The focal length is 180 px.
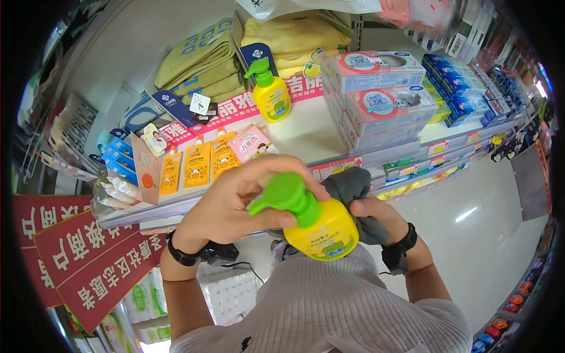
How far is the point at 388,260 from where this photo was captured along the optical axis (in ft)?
0.749

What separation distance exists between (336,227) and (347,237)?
0.032 metres

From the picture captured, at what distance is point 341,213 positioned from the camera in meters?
0.166

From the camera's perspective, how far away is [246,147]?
0.339 metres

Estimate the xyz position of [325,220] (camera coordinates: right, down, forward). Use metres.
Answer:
(0.031, 0.039, 0.155)

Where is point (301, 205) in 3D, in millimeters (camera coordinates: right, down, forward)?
(9, 23, 140)

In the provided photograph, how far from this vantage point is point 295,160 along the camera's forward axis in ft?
0.442

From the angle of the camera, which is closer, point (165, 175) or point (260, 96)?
point (260, 96)

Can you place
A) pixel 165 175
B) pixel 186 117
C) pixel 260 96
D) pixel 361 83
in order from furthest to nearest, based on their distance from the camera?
pixel 165 175 > pixel 186 117 > pixel 260 96 > pixel 361 83

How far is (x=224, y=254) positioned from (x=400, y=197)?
1.299m

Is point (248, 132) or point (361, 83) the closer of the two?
point (361, 83)

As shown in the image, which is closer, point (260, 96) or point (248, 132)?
point (260, 96)

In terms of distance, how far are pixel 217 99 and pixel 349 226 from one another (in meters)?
0.334

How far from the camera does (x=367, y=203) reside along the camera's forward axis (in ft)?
0.551

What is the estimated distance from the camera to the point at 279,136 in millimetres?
374

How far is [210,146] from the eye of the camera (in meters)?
0.393

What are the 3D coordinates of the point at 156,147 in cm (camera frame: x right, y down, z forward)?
(-34.5, -7.6, 37.2)

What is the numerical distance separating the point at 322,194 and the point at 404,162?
0.535m

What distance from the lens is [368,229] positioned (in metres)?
0.195

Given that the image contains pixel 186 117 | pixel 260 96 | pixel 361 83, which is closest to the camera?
pixel 361 83

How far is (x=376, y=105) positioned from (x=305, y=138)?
0.169 meters

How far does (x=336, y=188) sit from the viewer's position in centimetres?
16.9

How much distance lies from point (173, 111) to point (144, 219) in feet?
1.188
